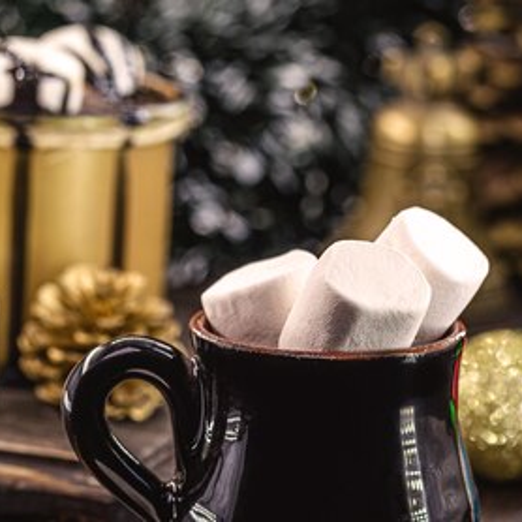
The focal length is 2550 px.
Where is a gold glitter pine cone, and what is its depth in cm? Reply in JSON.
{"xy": [89, 327], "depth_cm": 69.3}
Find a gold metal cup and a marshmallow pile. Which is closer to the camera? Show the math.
Gold metal cup: pixel (8, 216), depth ≈ 70.6 cm
Marshmallow pile: pixel (355, 290), depth ≈ 52.8 cm
Depths: 52.8 < 70.6
Closer to the camera: marshmallow pile
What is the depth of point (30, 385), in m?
0.716
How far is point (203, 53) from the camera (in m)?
0.840
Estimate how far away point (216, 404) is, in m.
0.547
